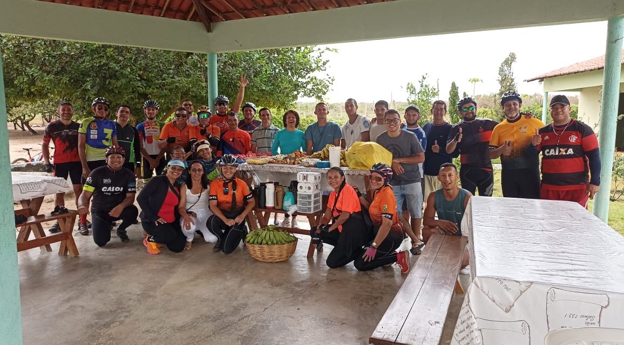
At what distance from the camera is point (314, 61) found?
39.9ft

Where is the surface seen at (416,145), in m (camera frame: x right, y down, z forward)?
(1.26, -0.33, 5.25)

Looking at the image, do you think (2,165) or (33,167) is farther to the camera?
(33,167)

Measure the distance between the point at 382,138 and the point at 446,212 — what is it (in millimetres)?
1330

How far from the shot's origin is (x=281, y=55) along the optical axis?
37.6 feet

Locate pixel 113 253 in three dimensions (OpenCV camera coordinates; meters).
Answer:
(-2.44, 1.00, 5.41)

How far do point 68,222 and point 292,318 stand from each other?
3.18m

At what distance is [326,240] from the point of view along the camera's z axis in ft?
16.5

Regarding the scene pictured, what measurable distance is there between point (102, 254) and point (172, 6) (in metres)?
4.26

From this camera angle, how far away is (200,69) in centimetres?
1032

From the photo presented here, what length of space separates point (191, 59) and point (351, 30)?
495cm

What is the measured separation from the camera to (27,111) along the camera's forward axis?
21984mm

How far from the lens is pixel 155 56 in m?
9.48

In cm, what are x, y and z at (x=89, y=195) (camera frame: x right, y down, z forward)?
(-288, 30, 570)

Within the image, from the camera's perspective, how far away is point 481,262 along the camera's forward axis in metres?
2.21

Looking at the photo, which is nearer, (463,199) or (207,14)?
(463,199)

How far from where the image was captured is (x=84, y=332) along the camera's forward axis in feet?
11.4

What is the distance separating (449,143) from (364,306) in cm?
249

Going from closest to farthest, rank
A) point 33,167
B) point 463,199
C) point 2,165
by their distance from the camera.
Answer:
1. point 2,165
2. point 463,199
3. point 33,167

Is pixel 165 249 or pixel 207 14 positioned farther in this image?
pixel 207 14

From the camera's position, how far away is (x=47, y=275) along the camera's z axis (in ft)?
15.4

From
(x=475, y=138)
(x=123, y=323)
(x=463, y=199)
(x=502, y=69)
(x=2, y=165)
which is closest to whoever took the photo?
(x=2, y=165)

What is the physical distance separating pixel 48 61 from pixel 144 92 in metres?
1.95
